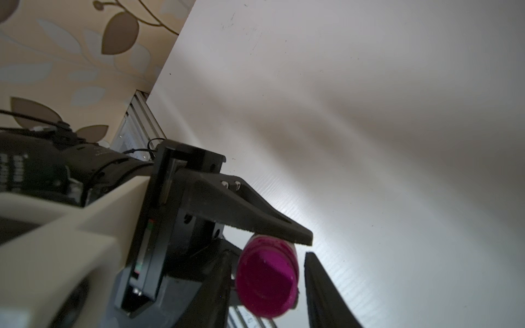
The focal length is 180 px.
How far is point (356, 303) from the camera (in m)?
0.21
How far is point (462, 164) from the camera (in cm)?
18.1
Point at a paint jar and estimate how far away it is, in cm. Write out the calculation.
Pixel: (274, 262)
Edges: (236, 271), (297, 282)
Span in the image = sqrt((297 - 236)**2 + (282 - 271)**2) = 62 px
Physical span ~ 3.1 cm
Depth = focal length * physical span / span in the image = 180 * 3.1 / 62 = 9.0 cm
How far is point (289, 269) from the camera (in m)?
0.09
